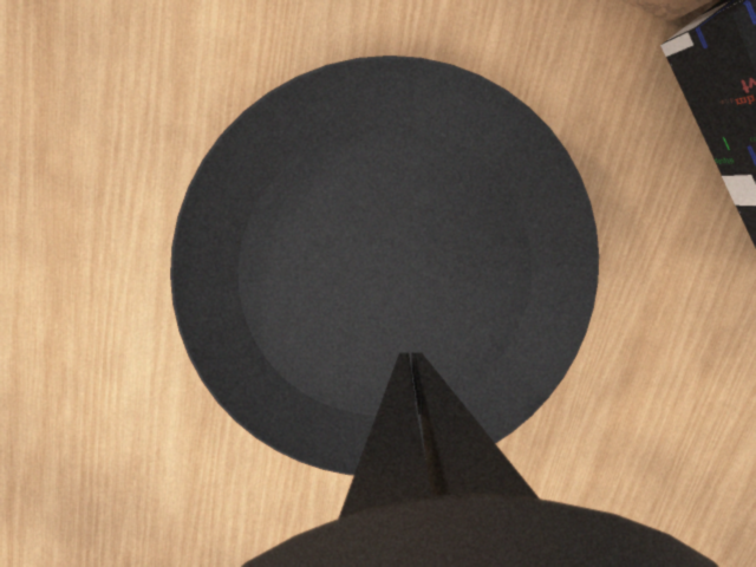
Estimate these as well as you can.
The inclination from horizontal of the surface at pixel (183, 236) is 46 deg.
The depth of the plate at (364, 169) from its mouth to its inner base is 1.7 cm.
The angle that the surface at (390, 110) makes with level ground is 37 deg.
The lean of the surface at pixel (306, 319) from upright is 90 deg.
